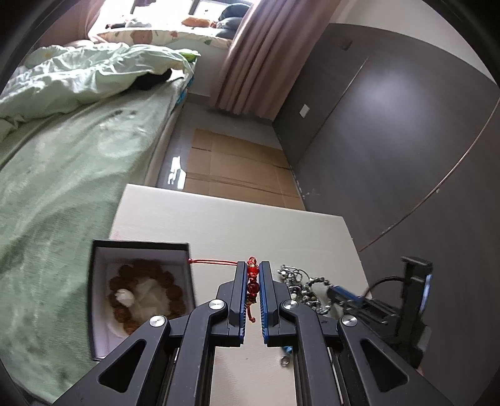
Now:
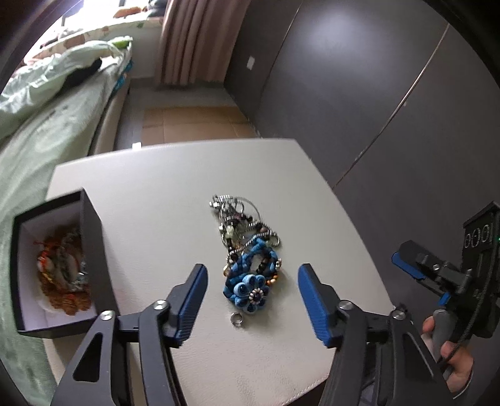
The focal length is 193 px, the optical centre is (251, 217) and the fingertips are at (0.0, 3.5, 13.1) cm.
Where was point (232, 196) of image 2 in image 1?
[296, 268]
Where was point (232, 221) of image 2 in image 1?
[295, 290]
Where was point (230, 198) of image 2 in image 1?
[294, 269]
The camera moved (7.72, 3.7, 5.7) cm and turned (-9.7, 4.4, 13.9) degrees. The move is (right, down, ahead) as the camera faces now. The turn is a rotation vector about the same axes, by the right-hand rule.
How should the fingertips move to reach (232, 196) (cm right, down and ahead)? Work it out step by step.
Match in image 1: (296, 268)
Lens distortion: small
Without the rotation = (296, 268) rotated by (9.7, -4.4, -13.9) degrees = (286, 224)
Parallax in x = 286 - 232 = 54 px
Pixels from centre = 286 - 251 = 35 px
Depth = (focal length * move right - pixels from centre * move ahead) / parallax = (193 * 7.72 - 35 * 5.7) / 54 = (1489.96 - 199.5) / 54 = 1290.46 / 54 = 23.9 cm
Right of the camera = (x - centre x) * depth / focal length = (232 - 251) * 23.9 / 193 = -2.4 cm
Down from the camera = (y - centre y) * depth / focal length = (196 - 217) * 23.9 / 193 = -2.6 cm
From the fingertips = (right, down, depth) - fingertips = (-2.4, -2.6, 23.9) - (0.0, 3.5, 13.1) = (-2.4, -6.1, 10.8) cm
If I closed now, would that point be between the fingertips? no
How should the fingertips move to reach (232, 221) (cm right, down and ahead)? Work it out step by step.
Match in image 1: (295, 290)
Lens distortion: too large to triangulate
Depth ≈ 20.6 cm
Right of the camera = (x - centre x) * depth / focal length = (232 - 251) * 20.6 / 193 = -2.0 cm
Down from the camera = (y - centre y) * depth / focal length = (221 - 217) * 20.6 / 193 = 0.4 cm
From the fingertips = (right, down, depth) - fingertips = (-2.0, 0.4, 20.6) - (0.0, 3.5, 13.1) = (-2.0, -3.1, 7.5) cm
If I closed now, would that point be between the fingertips? no
